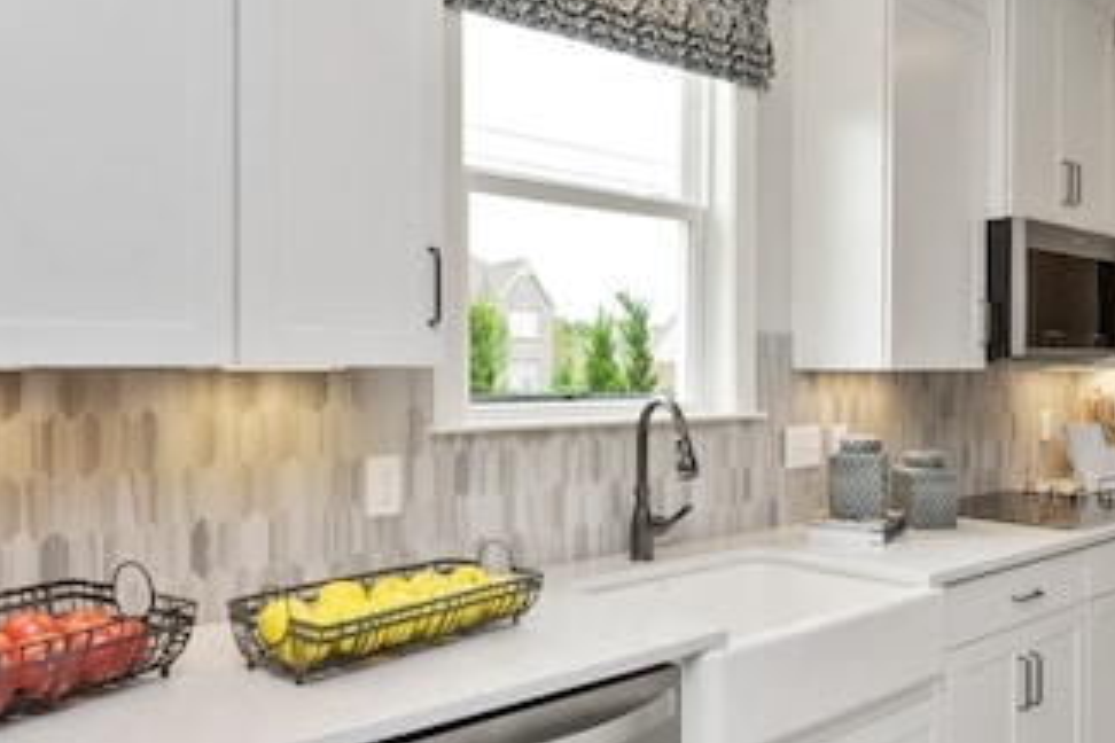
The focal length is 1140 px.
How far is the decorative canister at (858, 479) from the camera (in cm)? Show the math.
Opposite edges: (859, 436), (859, 522)
Actual span ≈ 22.0 cm
Apparent span = 522 - 436 = 86 px
Distance from the camera = focal length × actual span / apparent span = 1140 × 22.0 / 86 = 291.6 cm
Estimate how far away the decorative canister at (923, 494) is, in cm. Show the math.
Opposite edges: (926, 449), (926, 530)
Actual span ≈ 21.8 cm
Apparent span = 530 - 449 = 81 px
Distance from the camera = focal length × actual span / apparent span = 1140 × 21.8 / 81 = 306.8 cm
